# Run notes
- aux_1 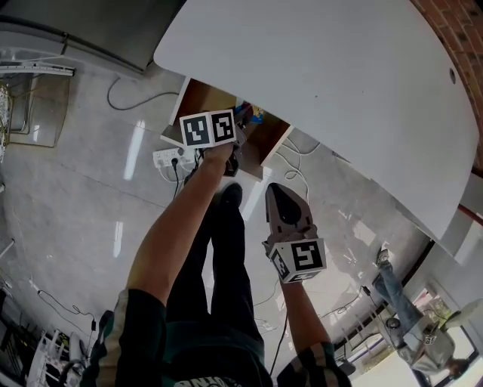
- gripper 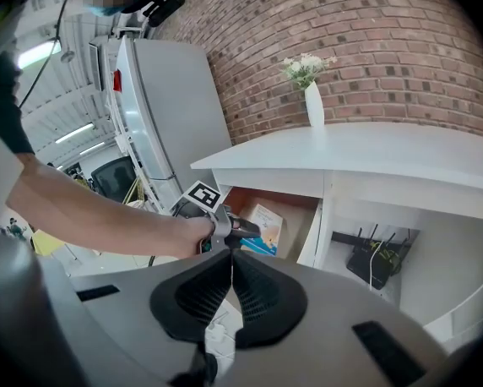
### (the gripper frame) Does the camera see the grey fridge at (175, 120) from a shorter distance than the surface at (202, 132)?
yes

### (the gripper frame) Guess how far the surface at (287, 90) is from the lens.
21.9 inches

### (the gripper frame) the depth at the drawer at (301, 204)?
14.4 inches

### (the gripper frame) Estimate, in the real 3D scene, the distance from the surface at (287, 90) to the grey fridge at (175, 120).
24.5 inches

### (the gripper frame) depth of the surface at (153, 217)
6.6 inches

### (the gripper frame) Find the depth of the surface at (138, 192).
44.0 inches

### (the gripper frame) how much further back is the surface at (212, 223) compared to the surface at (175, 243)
1.4 inches

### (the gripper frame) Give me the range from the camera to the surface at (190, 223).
7.8 inches

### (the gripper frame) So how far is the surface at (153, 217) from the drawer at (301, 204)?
14.4 inches

